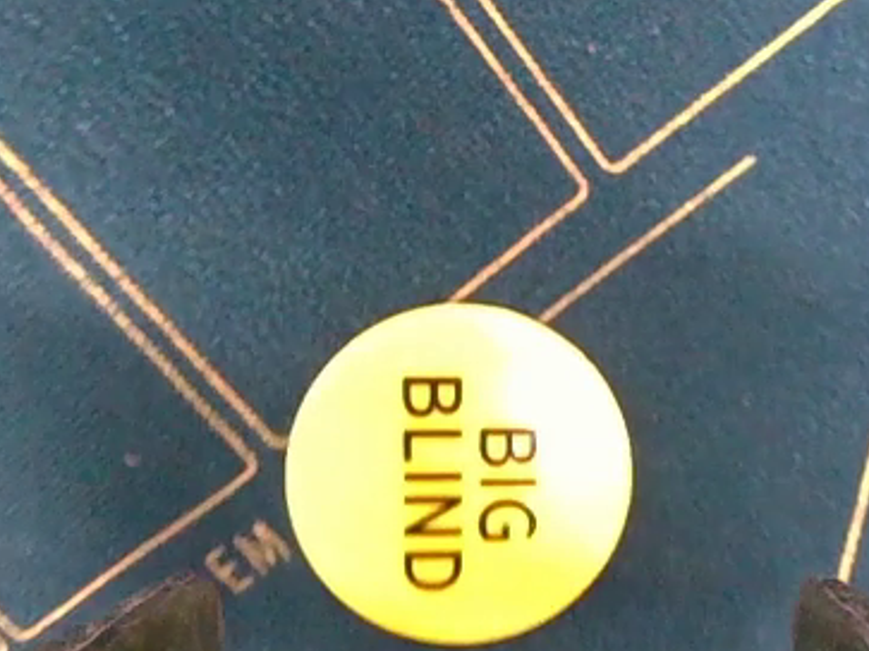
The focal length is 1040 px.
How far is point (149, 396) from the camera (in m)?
0.154
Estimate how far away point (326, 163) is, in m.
0.144
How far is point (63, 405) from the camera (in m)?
0.155
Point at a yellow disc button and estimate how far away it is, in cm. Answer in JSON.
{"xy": [463, 460], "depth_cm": 15.1}
